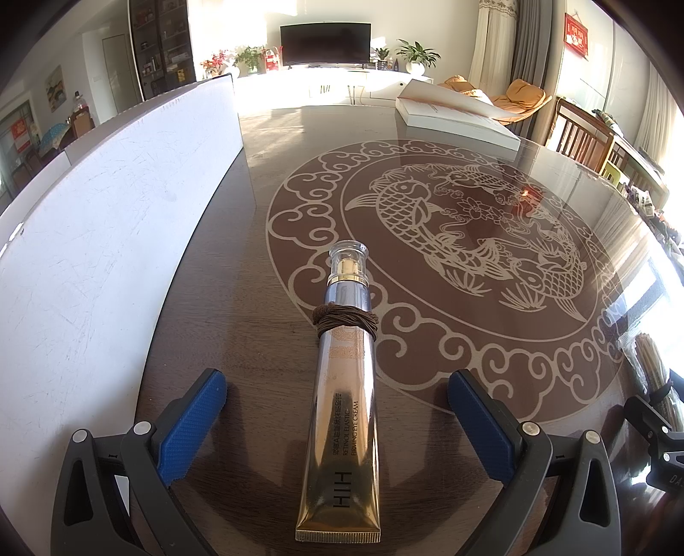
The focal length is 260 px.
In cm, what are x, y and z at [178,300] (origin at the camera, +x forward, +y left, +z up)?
(15.3, 10.4, -0.3)

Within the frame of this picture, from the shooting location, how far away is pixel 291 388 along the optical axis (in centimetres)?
12.2

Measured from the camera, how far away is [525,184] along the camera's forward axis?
0.258m

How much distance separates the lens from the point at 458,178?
246 mm

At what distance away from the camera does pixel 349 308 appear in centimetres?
9.6

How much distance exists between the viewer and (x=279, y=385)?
123 millimetres

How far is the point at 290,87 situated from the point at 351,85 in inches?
24.46

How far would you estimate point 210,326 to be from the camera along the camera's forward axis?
142mm

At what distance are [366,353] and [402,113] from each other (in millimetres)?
471

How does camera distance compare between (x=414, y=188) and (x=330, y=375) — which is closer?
(x=330, y=375)

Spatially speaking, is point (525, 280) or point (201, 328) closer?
point (201, 328)

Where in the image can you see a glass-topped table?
(265,141)

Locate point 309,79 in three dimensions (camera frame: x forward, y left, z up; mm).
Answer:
(1942, 258, 2134)

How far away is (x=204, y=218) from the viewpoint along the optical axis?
205 millimetres

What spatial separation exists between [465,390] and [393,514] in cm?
6.5

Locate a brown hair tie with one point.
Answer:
(347, 316)

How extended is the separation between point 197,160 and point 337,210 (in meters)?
0.132

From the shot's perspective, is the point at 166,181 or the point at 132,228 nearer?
the point at 132,228

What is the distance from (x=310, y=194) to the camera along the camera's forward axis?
219mm
